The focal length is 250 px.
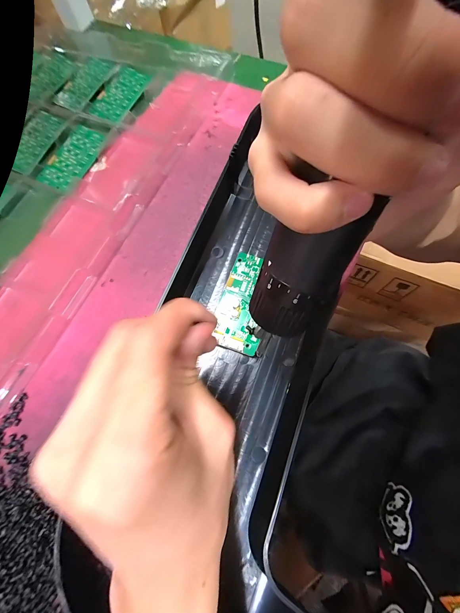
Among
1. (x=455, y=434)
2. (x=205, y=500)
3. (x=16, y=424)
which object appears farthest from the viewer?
(x=455, y=434)

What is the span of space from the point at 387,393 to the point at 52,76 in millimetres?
678

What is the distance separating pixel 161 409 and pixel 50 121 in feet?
1.463

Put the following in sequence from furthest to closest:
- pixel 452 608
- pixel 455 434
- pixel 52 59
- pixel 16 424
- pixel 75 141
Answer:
pixel 52 59, pixel 75 141, pixel 455 434, pixel 16 424, pixel 452 608

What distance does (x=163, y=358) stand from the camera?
0.088 m

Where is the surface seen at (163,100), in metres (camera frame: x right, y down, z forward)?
(-0.091, -0.283, 0.350)

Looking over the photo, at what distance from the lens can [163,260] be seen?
0.276 metres

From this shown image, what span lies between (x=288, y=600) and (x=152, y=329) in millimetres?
212

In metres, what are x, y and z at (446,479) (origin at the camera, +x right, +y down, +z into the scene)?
(0.200, 0.160, 0.235)

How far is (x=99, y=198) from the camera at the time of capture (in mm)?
304

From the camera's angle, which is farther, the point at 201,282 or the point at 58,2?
the point at 58,2

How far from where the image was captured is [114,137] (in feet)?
1.085

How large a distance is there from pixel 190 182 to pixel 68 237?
15.7cm

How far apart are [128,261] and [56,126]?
0.238 m

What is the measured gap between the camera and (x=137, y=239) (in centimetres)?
28.5

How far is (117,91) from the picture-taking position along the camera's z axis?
13.97 inches

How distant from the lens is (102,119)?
0.336 m

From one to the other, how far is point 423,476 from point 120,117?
0.539 metres

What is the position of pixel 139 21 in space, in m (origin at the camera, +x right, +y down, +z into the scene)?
(-0.333, -1.051, 0.939)

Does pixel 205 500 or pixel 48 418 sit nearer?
pixel 205 500

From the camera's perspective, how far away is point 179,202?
301mm

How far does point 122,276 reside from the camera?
10.68 inches

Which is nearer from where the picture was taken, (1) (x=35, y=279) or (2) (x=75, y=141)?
(1) (x=35, y=279)
